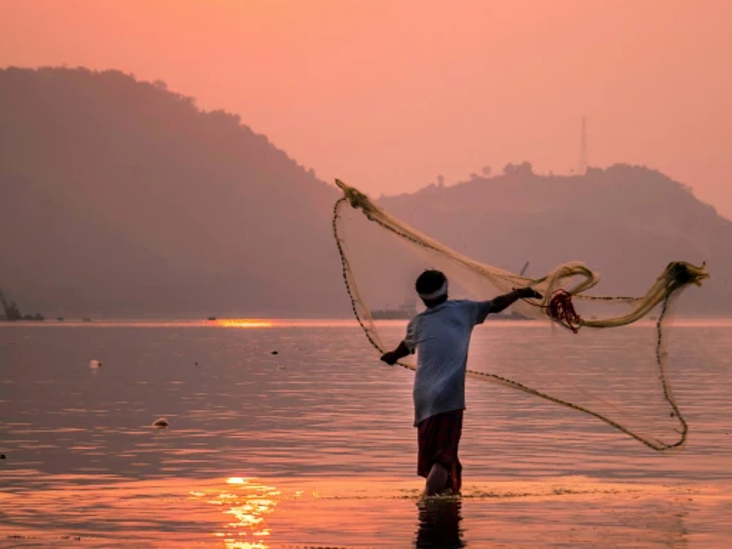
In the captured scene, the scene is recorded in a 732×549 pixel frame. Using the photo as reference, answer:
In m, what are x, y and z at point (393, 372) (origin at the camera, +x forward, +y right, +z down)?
(72.47, 1.28, 4.50)

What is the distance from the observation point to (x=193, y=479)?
22.7 m

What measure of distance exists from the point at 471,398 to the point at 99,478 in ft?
86.6

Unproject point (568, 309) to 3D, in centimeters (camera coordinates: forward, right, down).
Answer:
(1894, 244, 42)

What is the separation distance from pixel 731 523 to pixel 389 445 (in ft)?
41.3

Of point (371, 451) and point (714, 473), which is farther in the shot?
point (371, 451)

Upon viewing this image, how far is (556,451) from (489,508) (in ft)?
31.4

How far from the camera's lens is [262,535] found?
16.3 meters

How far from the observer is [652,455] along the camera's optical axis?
2714 cm

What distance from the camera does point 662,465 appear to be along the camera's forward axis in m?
25.0

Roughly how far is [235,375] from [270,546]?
175ft

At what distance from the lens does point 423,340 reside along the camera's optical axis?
60.1 feet

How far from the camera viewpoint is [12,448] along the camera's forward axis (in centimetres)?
2889

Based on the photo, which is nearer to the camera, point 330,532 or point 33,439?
point 330,532

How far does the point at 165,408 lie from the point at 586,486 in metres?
23.0

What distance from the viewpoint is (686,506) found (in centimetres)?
1880

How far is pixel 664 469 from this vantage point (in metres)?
24.2

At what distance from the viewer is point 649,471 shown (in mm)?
24028

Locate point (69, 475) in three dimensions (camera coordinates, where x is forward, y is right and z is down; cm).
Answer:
(2344, -437, 296)

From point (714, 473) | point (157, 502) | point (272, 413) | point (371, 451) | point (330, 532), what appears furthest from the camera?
point (272, 413)

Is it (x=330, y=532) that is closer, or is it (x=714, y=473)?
(x=330, y=532)

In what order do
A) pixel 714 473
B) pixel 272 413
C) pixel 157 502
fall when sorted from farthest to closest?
pixel 272 413, pixel 714 473, pixel 157 502

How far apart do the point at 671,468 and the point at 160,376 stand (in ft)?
145
